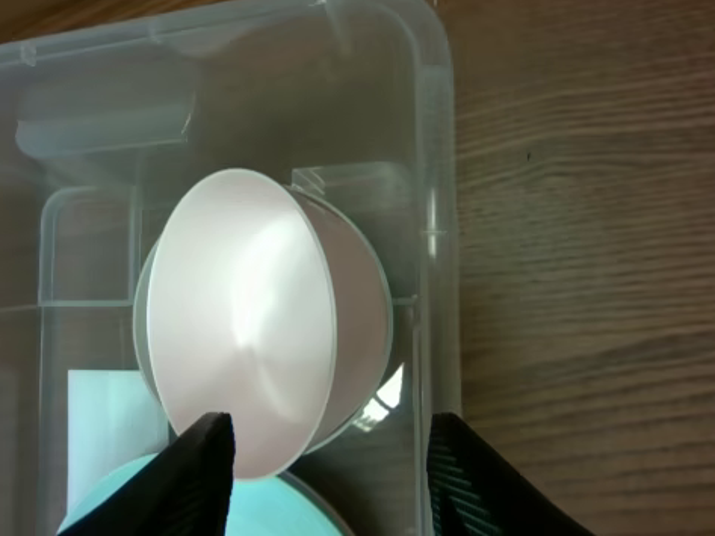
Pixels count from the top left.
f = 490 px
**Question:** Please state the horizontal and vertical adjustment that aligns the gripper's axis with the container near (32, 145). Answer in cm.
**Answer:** left: 12.6; up: 3.0

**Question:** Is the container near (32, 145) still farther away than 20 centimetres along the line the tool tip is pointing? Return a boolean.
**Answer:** False

